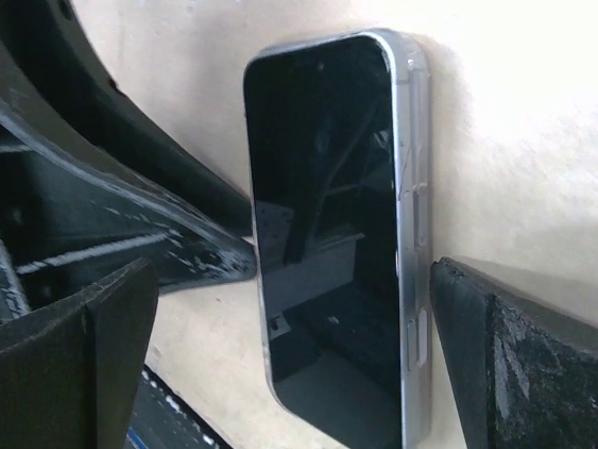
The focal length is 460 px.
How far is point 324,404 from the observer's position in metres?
0.18

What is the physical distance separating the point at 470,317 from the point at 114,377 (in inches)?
3.54

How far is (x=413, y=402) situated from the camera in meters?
0.15

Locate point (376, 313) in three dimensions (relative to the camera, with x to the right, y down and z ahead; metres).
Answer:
(0.025, 0.029, 0.150)

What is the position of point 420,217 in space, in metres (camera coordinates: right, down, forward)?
(0.037, -0.002, 0.143)

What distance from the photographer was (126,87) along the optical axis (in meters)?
0.26

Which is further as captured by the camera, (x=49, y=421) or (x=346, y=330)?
(x=346, y=330)

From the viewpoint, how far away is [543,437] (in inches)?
3.26

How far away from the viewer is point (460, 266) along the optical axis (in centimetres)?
13.5

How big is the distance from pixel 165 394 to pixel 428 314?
209mm

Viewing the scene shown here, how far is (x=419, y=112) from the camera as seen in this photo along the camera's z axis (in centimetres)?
13.6

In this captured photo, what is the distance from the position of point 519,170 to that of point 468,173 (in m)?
0.01

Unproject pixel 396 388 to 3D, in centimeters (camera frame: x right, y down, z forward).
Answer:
(3.2, 5.4, 15.1)

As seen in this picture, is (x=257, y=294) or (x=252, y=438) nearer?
(x=257, y=294)

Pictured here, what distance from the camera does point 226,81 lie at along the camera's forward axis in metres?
0.20

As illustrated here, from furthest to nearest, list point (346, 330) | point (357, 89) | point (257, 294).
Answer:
point (257, 294)
point (346, 330)
point (357, 89)

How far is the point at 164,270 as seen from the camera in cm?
16.6

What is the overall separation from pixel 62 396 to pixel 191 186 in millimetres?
111

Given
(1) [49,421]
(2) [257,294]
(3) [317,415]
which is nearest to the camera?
(1) [49,421]

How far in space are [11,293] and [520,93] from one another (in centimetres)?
16.7

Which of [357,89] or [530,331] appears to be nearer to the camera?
[530,331]

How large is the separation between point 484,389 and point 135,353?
0.09 metres

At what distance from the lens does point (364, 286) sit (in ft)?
0.49
